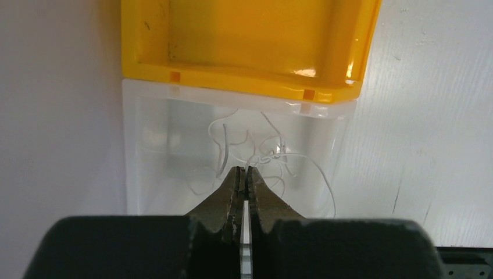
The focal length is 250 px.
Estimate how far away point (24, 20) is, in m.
0.23
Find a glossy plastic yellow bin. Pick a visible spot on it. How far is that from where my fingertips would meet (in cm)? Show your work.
Where the fingertips would meet: pixel (247, 173), depth ≈ 14.9 cm
Glossy plastic yellow bin: pixel (271, 47), depth ≈ 23.0 cm
Ahead = object depth − fingertip depth = 23.0 − 14.9 = 8.1 cm
Right of the fingertips ≈ 2.1 cm
Down from the fingertips ≈ -10.4 cm
Total distance = √(ahead² + right² + down²) = √(8.1² + 2.1² + (-10.4)²) = 13.3 cm
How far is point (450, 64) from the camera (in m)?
0.24
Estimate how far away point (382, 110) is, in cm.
25.2
